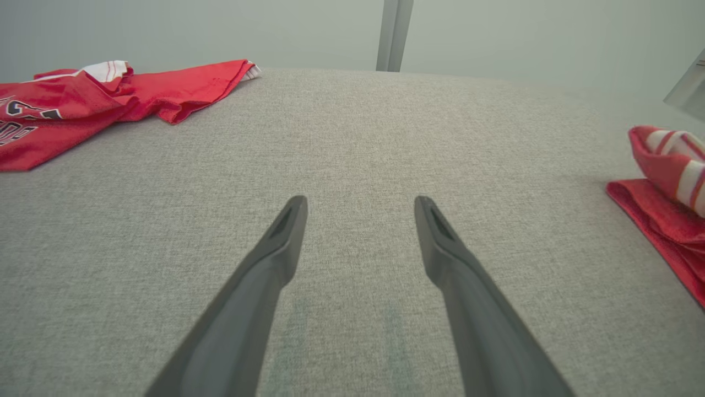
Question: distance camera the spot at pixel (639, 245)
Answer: 0.186 m.

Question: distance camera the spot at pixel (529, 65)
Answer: 0.740 m.

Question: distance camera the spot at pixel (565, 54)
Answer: 0.724 m.

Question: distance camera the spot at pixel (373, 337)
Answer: 0.135 m.

